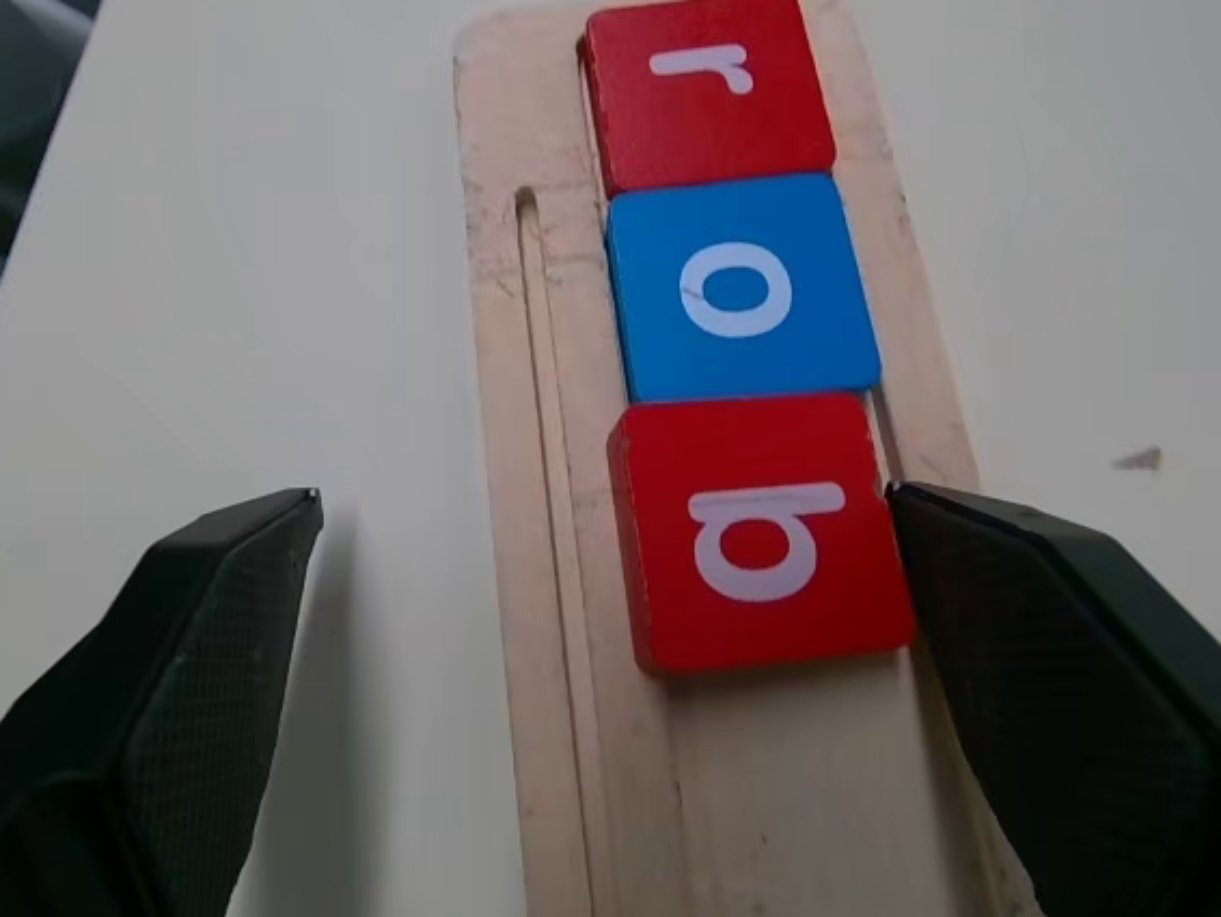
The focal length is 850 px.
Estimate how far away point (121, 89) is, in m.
0.152
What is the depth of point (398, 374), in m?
0.130
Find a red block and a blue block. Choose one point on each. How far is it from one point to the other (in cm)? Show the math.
Red block: pixel (753, 521), depth: about 9.8 cm
Blue block: pixel (734, 275), depth: about 11.0 cm
Difference in the image plane: about 3.1 cm
Depth difference = 11.0 - 9.8 = 1.2 cm
Total distance = sqrt(difference in the image plane^2 + depth difference^2) = sqrt(3.1^2 + 1.2^2) = 3.3 cm
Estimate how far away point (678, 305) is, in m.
0.109
